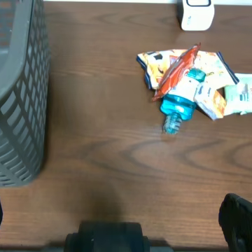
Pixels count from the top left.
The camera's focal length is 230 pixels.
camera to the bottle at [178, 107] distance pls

Around 473 millimetres.

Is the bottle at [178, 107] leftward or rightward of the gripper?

Right, that's it.

